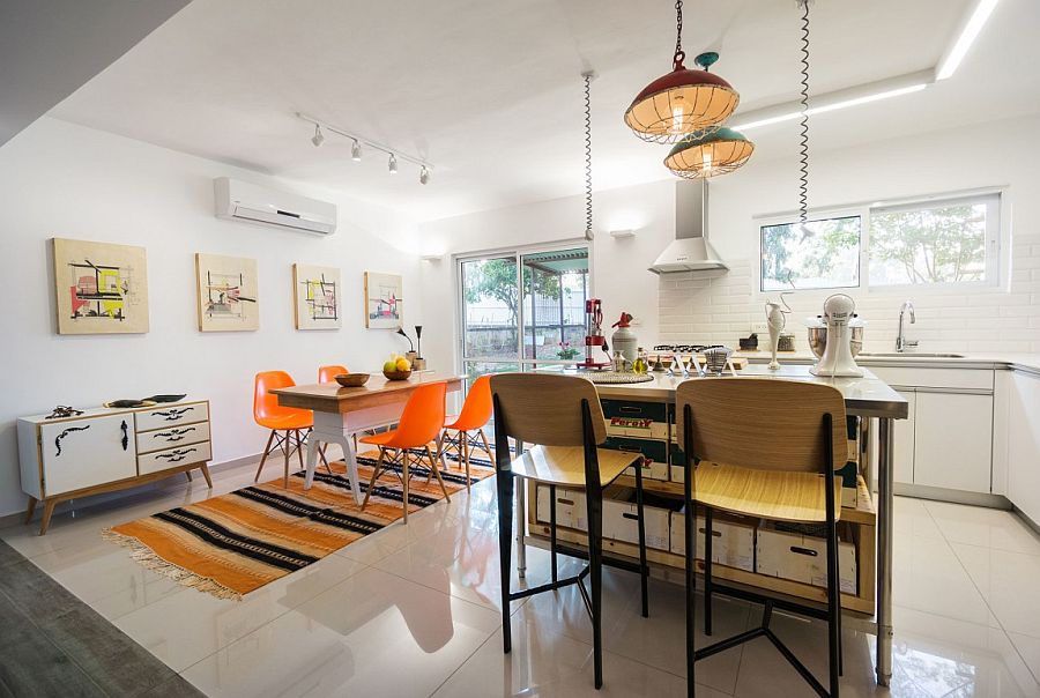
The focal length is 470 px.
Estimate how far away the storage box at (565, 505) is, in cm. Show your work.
Edge pixels: (536, 508), (586, 508)
Actual size ≈ 22.8 cm
Size in pixels = 586 - 536 = 50 px
Depth = focal length * actual size / size in pixels = 470 * 22.8 / 50 = 214.3 cm
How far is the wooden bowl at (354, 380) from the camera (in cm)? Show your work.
Edge pixels: (334, 379), (369, 378)
Actual size ≈ 25.6 cm
Size in pixels = sqrt((369 - 334)^2 + (379 - 378)^2) = 35 px
Depth = focal length * actual size / size in pixels = 470 * 25.6 / 35 = 343.8 cm
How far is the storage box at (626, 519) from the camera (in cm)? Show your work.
Edge pixels: (605, 497), (677, 510)
Actual size ≈ 31.4 cm
Size in pixels = sqrt((677 - 605)^2 + (510 - 497)^2) = 73 px
Depth = focal length * actual size / size in pixels = 470 * 31.4 / 73 = 202.2 cm
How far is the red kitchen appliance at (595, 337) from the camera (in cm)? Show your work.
Edge pixels: (598, 298), (597, 368)
Actual size ≈ 34.6 cm
Size in pixels = sqrt((598 - 597)^2 + (368 - 298)^2) = 70 px
Depth = focal length * actual size / size in pixels = 470 * 34.6 / 70 = 232.3 cm
